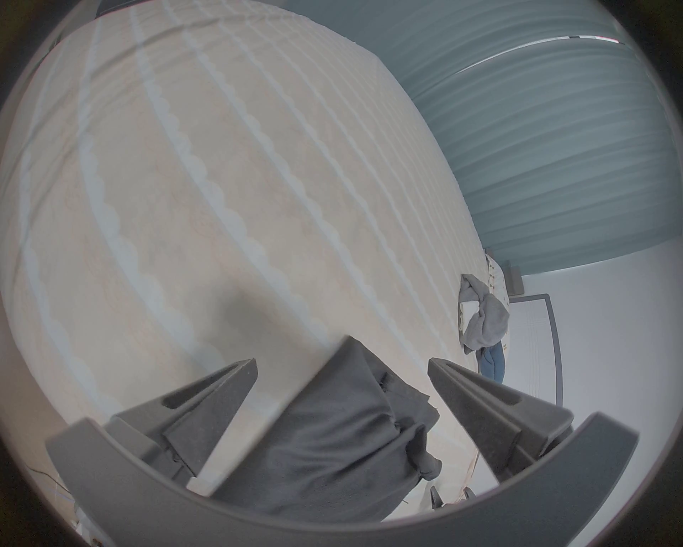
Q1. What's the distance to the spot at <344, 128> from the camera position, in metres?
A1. 0.245 metres.

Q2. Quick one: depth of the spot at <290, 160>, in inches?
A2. 6.7 inches.

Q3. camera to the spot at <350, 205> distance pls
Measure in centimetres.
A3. 21.9 centimetres.

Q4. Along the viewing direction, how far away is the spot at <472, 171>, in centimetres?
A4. 102.5 centimetres.

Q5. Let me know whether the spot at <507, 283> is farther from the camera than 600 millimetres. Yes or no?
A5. Yes.

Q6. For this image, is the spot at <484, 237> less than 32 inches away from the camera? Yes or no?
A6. No.

